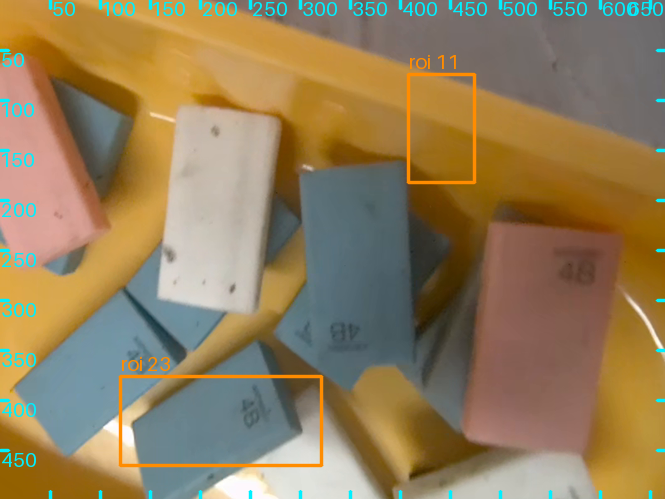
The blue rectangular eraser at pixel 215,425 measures 2.5 cm across.
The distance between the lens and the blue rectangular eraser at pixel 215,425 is 14.4 cm.
